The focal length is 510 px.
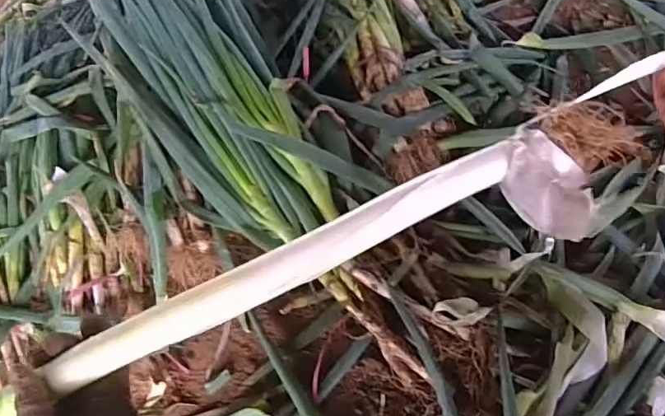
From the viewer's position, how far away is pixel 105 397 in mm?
277

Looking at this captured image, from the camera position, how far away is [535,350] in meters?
0.680

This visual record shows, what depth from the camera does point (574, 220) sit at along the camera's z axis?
38.8 cm

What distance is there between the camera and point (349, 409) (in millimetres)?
725

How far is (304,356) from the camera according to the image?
30.52 inches

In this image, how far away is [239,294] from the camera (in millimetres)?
290

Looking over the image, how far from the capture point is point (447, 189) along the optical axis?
0.297 metres

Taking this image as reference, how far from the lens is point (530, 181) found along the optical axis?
0.306 metres
